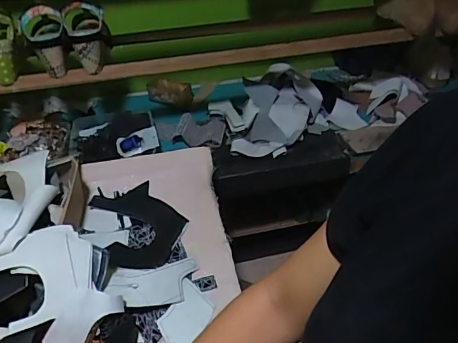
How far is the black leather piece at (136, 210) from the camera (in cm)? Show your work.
Edges: (129, 190), (160, 266)
Physical size ≈ 14.0 cm
Size in the image = √((160 - 129)² + (266 - 190)²) = 82 px
Focal length ≈ 430 px
Distance = focal length × physical size / size in the image = 430 × 14.0 / 82 = 73.4 cm
